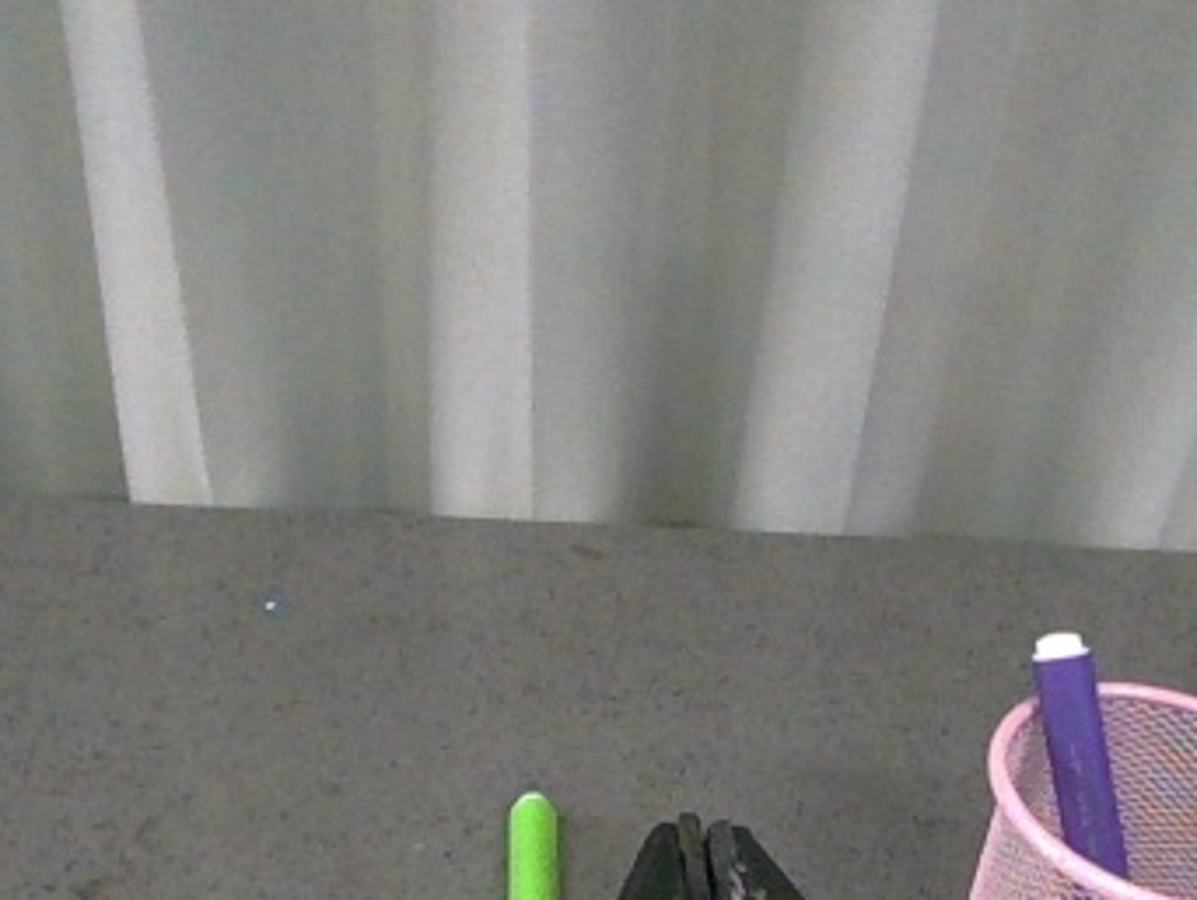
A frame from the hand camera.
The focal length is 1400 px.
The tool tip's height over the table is 249 millimetres.
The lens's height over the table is 319 millimetres.
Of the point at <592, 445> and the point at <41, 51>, the point at <41, 51> is higher.
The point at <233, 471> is 21 millimetres above the table.
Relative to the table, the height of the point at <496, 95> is 200 millimetres.
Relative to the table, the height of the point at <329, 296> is 98 millimetres.
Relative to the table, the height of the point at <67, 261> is 110 millimetres.
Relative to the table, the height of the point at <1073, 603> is 0 millimetres.
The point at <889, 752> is 0 millimetres above the table.
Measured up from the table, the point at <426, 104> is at 191 millimetres.
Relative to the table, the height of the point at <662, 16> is 229 millimetres.
